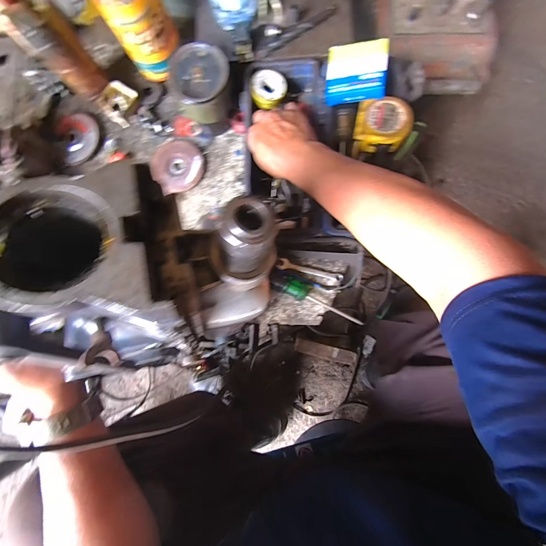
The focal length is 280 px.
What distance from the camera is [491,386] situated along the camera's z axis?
193mm

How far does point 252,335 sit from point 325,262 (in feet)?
0.583

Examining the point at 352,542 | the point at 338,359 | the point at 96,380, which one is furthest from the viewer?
the point at 96,380

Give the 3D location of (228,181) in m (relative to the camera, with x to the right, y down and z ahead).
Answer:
(-0.081, -0.165, 0.502)

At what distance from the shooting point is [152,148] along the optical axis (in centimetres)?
50.7

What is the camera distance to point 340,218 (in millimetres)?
333

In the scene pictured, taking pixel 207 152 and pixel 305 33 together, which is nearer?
pixel 305 33

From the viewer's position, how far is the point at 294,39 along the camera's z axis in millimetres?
422

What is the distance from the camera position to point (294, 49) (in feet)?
1.388

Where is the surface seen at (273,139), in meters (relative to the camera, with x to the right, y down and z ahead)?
(0.000, -0.180, 0.372)

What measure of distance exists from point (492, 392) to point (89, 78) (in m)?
0.669

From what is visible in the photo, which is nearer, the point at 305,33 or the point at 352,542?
the point at 352,542

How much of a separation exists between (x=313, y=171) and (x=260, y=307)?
0.596ft

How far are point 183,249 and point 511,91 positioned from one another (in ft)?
3.605

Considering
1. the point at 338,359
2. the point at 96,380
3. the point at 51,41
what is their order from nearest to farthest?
the point at 51,41 < the point at 338,359 < the point at 96,380

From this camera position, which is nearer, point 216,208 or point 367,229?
point 367,229

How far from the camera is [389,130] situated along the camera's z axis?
0.384 m

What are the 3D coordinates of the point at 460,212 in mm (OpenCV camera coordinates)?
(168, -54, 249)

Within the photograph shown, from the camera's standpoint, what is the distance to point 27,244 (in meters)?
0.163

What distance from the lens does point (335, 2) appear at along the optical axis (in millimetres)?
420

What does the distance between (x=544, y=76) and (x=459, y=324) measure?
3.183 ft

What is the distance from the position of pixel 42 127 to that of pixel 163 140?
217mm

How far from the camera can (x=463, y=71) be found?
0.504 meters
